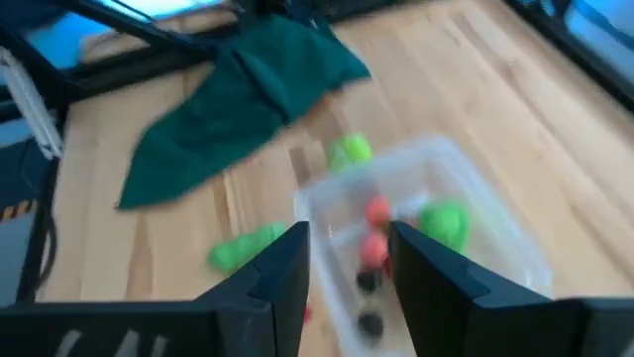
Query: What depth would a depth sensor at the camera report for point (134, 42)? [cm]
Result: It's roughly 56.3 cm from the lens.
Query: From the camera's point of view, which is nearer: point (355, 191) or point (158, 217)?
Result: Pretty sure it's point (355, 191).
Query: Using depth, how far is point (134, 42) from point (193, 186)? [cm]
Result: roughly 34.5 cm
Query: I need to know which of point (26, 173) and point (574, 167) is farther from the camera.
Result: Point (26, 173), by depth.
